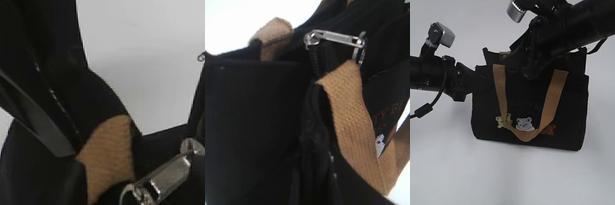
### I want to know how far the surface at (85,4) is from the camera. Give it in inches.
15.3 inches

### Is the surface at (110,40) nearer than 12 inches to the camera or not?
nope

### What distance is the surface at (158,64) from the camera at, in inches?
14.3 inches

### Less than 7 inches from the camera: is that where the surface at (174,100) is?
nope

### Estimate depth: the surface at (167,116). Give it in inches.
13.6 inches

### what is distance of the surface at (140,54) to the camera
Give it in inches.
14.5 inches

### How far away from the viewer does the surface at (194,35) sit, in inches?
14.6 inches

